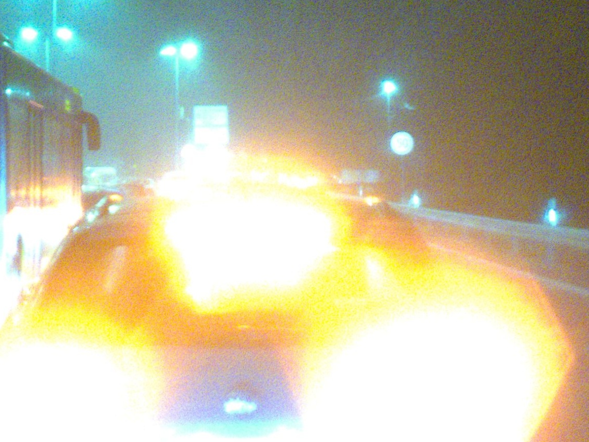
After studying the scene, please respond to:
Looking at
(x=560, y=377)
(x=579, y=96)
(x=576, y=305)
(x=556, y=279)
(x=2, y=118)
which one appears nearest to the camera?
(x=560, y=377)

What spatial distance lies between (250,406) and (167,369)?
0.27 metres

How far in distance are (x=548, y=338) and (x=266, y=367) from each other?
12.8 metres

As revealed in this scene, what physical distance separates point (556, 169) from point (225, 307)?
5242 centimetres

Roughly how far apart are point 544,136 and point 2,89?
4605 centimetres

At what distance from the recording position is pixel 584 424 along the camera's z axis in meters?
11.4

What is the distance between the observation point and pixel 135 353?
525cm

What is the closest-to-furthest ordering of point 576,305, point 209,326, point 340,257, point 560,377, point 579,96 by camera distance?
point 209,326
point 340,257
point 560,377
point 576,305
point 579,96

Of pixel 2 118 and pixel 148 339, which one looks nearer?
pixel 148 339

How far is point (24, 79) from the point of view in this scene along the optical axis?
16260 mm

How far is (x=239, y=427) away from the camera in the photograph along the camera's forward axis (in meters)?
5.13

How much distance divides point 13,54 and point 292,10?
36.8 feet

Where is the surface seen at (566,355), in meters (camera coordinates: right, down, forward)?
(2.44, 1.20, 16.02)

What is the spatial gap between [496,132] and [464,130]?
11.9 metres

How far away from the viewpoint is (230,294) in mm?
5226

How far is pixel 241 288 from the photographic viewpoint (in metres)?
5.21

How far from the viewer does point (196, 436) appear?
203 inches

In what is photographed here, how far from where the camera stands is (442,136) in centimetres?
6169

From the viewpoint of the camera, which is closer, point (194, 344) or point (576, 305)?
point (194, 344)

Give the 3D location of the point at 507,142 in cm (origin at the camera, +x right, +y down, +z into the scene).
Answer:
(879, -319, 7354)

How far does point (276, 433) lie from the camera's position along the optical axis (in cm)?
514

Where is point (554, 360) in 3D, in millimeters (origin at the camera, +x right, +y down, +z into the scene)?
(2277, 1216, 15595)

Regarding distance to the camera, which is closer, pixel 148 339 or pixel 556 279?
pixel 148 339
